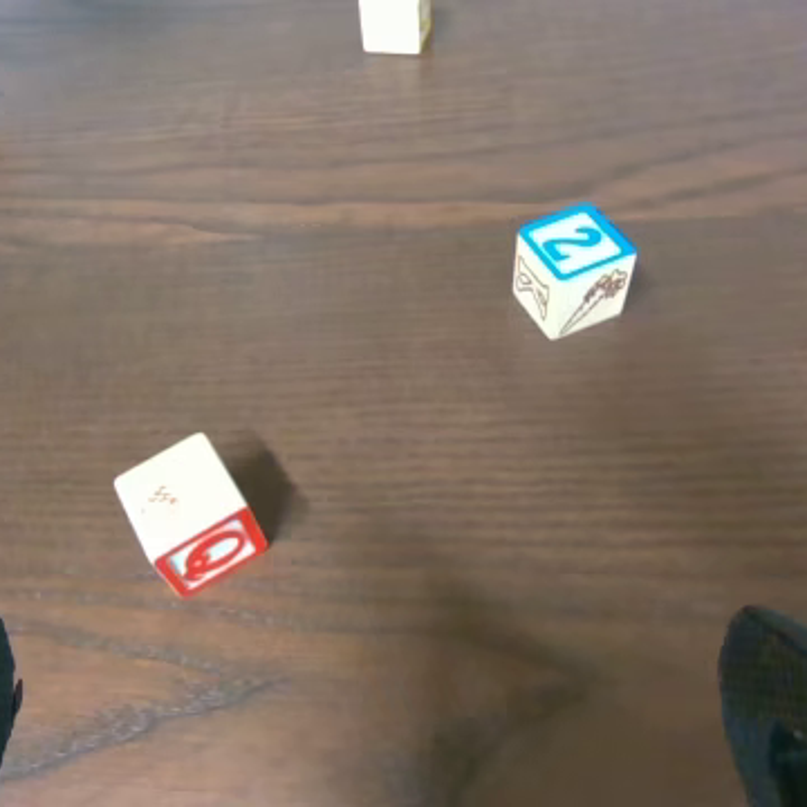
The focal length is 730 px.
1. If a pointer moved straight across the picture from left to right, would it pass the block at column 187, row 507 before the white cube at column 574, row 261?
yes
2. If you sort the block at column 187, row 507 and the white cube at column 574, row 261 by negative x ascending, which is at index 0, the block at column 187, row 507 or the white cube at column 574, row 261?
the white cube
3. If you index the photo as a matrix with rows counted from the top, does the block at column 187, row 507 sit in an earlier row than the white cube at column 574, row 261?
no
